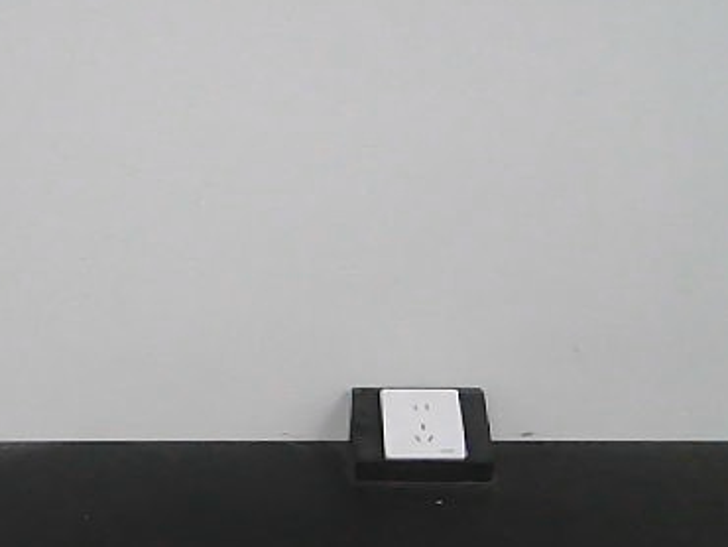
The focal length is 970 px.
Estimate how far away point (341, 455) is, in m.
1.077
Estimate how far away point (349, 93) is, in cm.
94.4
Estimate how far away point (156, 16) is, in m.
0.916
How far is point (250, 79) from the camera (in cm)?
94.0
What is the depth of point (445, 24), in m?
0.924
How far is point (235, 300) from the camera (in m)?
1.038
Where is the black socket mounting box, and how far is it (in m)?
(396, 433), 1.026 m
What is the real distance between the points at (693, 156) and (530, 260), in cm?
19.1
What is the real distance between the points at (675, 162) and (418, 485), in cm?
42.1
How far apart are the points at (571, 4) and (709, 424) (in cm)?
49.4
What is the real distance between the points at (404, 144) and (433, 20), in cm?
11.7
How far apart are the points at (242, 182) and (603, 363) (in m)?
0.445
